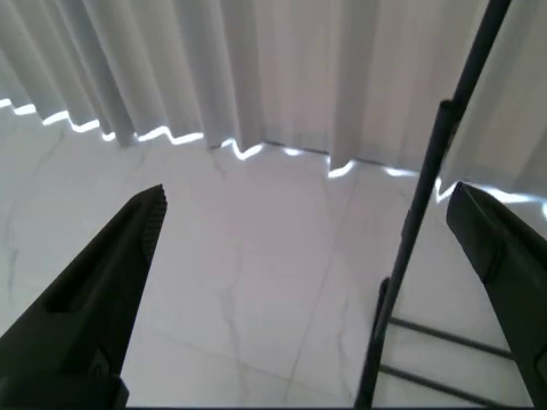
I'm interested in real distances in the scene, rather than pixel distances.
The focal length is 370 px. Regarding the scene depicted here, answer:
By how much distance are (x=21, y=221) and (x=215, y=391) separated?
1.08 metres

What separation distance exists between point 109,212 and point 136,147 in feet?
1.33

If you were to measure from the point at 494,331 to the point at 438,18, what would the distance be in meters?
0.92

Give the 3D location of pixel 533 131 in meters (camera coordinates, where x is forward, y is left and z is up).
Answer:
(1.167, -0.835, 0.236)

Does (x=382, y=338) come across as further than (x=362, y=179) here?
No

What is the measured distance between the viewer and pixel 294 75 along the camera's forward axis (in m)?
1.36

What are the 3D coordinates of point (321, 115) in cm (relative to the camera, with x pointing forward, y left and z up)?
(144.7, -18.9, 35.1)

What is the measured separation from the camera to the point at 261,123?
160.3 cm

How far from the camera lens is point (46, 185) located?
5.295 ft

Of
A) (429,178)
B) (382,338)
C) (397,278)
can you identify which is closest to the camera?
(429,178)

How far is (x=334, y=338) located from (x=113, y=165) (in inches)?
47.91

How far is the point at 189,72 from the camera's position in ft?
4.62

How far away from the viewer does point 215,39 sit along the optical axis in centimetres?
133.9

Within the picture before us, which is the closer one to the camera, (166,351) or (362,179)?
(166,351)

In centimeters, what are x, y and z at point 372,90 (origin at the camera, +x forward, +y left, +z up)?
(132.6, -35.4, 41.3)

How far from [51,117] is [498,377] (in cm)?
221.7

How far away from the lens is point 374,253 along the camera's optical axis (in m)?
1.26

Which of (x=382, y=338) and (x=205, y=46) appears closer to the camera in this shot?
(x=382, y=338)

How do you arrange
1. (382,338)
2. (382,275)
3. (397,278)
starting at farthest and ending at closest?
(382,275)
(382,338)
(397,278)

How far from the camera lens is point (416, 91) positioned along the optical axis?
1247 millimetres

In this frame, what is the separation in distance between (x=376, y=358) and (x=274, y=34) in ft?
3.53

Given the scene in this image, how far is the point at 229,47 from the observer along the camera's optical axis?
4.264ft

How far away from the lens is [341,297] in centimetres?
115.5
